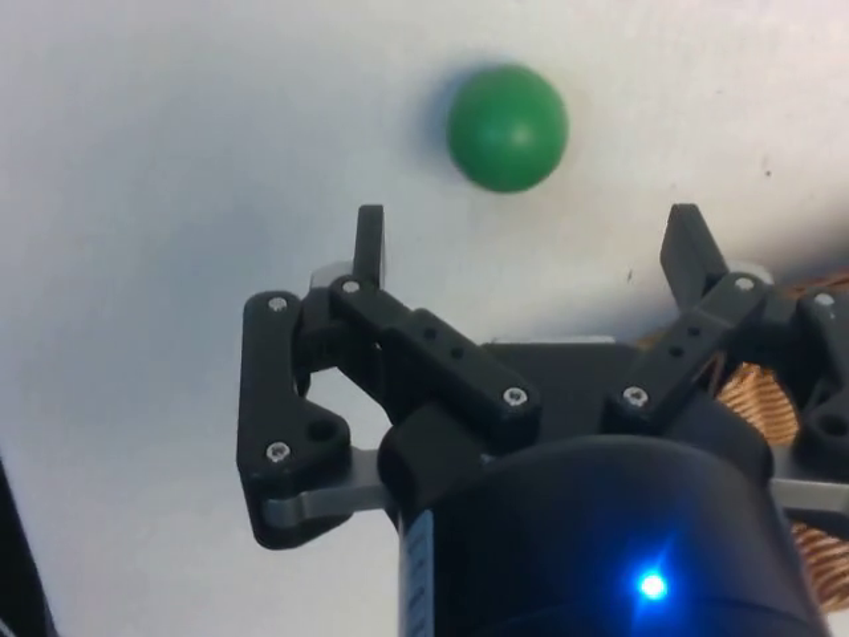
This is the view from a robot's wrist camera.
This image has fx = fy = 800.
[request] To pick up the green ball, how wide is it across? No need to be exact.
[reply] I'd say 4 cm.
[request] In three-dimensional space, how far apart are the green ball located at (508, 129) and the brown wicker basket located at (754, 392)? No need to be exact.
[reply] approx 20 cm
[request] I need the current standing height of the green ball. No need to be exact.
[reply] I'd say 4 cm.
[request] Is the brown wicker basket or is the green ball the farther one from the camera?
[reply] the brown wicker basket
